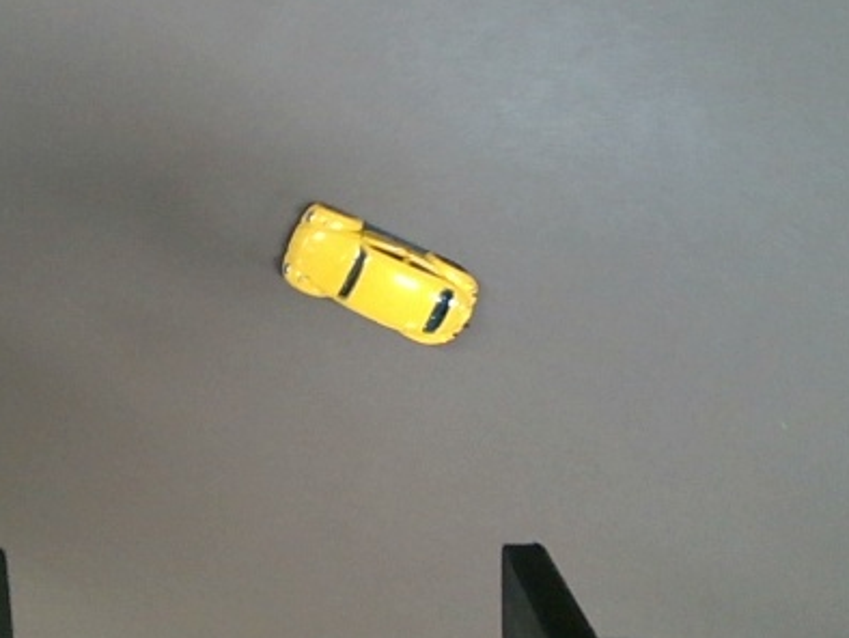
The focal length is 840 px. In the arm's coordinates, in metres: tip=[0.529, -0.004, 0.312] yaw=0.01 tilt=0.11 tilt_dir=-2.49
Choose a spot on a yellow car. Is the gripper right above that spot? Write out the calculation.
Yellow car: at (382, 276)
Spot straight below the gripper: (332, 276)
Error right in the picture ~ 0.025 m
Error up in the picture ~ 0.000 m
Picture right, in the arm's axes = (cos(yaw), sin(yaw)) = (cos(0.01), sin(0.01)) = (1.000, 0.010)
Picture up, in the arm's axes = (-sin(yaw), cos(yaw)) = (-0.010, 1.000)
Move = error right * picture right + error up * picture up = 0.025 * (1.000, 0.010) + 0.000 * (-0.010, 1.000) = (0.025, 0.000) m
New position = tip + move = (0.529, -0.004) + (0.025, 0.000) = (0.554, -0.004) m
Distance to move = sqrt(0.025**2 + 0.000**2) = 0.025 m
Lined up (within 0.02 m)? 0.025 >= 0.02, so no
